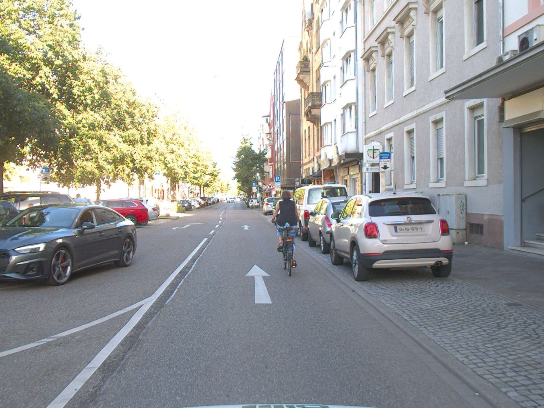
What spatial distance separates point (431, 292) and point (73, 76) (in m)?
18.5

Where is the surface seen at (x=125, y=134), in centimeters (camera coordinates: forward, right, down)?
(3806, -1024, -466)

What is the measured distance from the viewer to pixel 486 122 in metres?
14.8

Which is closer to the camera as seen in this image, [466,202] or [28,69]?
[466,202]

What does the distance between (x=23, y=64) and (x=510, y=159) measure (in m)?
17.7

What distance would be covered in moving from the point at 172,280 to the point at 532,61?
24.9 ft

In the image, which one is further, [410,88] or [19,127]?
[410,88]

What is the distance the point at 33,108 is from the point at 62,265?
797 centimetres

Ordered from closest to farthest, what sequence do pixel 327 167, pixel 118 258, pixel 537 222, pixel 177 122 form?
pixel 118 258, pixel 537 222, pixel 327 167, pixel 177 122

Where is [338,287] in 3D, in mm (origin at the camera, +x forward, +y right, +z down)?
(9596, 1157, 1392)

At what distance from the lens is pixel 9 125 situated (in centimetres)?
1710

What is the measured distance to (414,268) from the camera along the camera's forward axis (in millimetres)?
11490

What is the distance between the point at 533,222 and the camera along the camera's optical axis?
13.3m

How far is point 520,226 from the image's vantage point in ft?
43.7

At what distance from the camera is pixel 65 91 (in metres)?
24.2

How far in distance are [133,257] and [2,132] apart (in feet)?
21.4

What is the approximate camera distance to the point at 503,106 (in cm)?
1344

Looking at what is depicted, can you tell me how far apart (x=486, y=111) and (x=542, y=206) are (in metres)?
2.99

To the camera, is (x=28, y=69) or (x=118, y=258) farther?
(x=28, y=69)

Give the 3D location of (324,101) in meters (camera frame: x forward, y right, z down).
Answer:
(41.27, 3.92, -7.30)

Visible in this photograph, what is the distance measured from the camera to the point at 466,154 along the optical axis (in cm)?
1623

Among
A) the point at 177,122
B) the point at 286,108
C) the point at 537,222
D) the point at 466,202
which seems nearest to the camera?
the point at 537,222

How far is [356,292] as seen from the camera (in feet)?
30.2
